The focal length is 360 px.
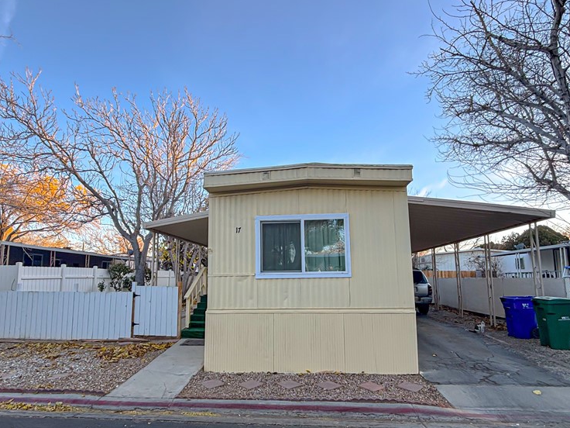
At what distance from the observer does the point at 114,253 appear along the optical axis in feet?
81.5

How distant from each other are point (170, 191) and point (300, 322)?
9.10 metres

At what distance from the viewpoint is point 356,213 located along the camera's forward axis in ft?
21.0

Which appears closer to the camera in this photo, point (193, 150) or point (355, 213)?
point (355, 213)

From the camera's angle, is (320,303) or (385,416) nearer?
(385,416)

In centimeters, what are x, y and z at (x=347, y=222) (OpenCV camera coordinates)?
(110, 18, 635)

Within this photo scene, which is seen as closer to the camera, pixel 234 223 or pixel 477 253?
pixel 234 223

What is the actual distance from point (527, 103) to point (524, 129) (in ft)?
3.28

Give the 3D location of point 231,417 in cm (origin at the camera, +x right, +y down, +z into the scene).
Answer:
(-70, 263, 442)

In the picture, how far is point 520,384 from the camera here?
17.7 ft

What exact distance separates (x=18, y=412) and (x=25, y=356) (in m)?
3.28

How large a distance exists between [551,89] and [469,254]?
2554 centimetres

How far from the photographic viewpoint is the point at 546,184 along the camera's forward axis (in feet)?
26.8

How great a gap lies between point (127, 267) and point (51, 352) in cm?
1148

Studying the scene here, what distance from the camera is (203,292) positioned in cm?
1214

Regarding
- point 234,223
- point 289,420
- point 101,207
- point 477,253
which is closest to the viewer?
point 289,420

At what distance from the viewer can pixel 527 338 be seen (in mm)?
8784

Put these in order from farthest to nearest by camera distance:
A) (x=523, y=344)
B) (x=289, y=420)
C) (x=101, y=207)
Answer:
(x=101, y=207), (x=523, y=344), (x=289, y=420)

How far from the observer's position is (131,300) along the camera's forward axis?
880cm

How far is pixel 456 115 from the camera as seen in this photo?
891cm

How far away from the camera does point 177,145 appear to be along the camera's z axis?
542 inches

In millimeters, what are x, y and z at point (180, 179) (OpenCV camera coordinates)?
(-4068, -1284, 14026)

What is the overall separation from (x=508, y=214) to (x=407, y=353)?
3.87 metres
